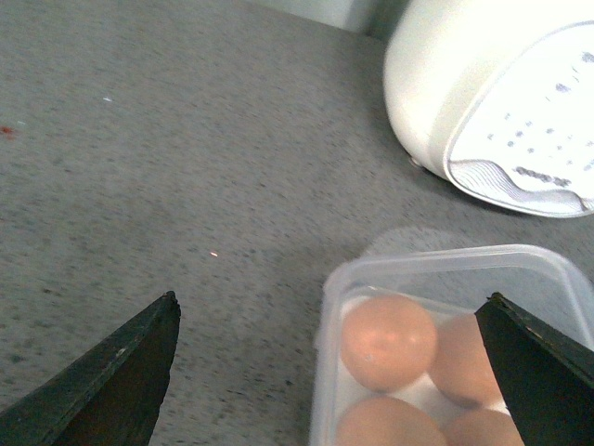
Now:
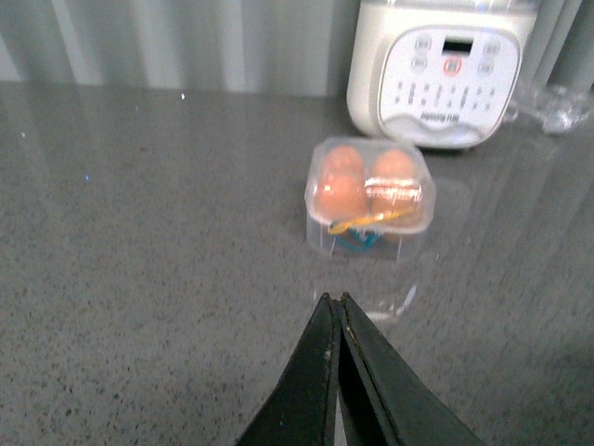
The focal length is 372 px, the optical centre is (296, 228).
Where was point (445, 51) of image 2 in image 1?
out of view
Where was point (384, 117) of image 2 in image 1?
[456, 156]
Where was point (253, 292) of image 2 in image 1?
out of view
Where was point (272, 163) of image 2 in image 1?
[252, 205]
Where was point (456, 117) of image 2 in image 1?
[565, 181]
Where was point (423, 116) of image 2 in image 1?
[518, 169]
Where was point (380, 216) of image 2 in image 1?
out of view
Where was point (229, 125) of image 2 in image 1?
[185, 79]
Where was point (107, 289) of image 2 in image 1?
out of view
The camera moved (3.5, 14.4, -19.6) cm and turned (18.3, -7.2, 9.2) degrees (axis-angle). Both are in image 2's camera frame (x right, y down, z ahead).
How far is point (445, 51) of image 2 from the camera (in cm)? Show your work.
Same point in image 1: out of view, so can't triangulate
Estimated depth ≈ 39.7 cm
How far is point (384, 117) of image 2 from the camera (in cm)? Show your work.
Same point in image 1: (456, 156)
Lens distortion: small
Corrected for the turn = (456, 156) rotated by (-18.3, 7.2, -9.2) degrees = (506, 245)
Shift in y = 245 − 117 = 128 px
Pixels from centre = 245 − 228 = 17 px
Depth = (focal length × move down − pixels from centre × move ahead) ÷ shift = (372 × 14.4 − 17 × (-19.6)) ÷ 128 = (5356.8 − (-333.2)) ÷ 128 = 5690 ÷ 128 = 44.5 cm
